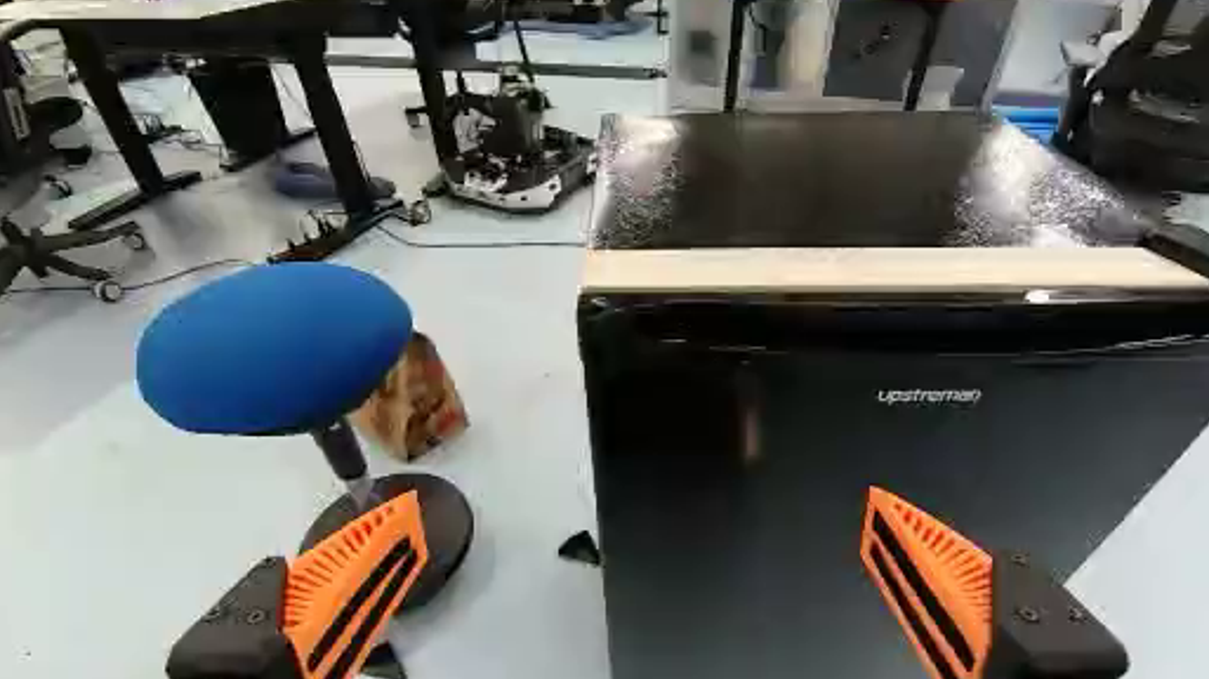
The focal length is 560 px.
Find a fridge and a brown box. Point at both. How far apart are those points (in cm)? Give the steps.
Fridge: at (804, 529), depth: about 48.1 cm
Brown box: at (415, 399), depth: about 120.3 cm
Offset across the image: about 62.2 cm
Depth offset = 120.3 - 48.1 = 72.2 cm
Straight-line distance = sqrt(offset across the image^2 + depth offset^2) = sqrt(62.2^2 + 72.2^2) = 95.3 cm
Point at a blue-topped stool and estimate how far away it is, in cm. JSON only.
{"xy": [274, 350], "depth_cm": 64.3}
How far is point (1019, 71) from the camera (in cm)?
267.4
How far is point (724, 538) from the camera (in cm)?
49.0
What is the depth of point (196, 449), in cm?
133.5
